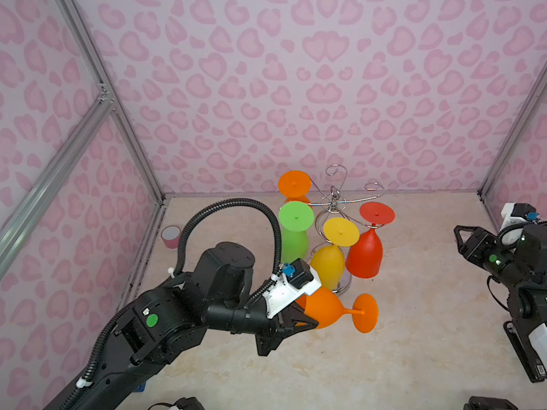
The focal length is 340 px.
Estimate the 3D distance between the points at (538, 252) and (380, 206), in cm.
30.0
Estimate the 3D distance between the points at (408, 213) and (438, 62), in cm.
47.9
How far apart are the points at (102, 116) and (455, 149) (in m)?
1.049
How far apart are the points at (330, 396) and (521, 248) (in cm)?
53.1
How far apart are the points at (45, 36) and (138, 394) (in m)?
0.835
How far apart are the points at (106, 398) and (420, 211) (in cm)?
104.7
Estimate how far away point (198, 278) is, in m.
0.441
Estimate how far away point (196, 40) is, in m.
0.870
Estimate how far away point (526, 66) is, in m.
0.920
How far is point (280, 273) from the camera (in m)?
0.471
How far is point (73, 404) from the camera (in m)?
0.382
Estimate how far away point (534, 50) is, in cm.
88.7
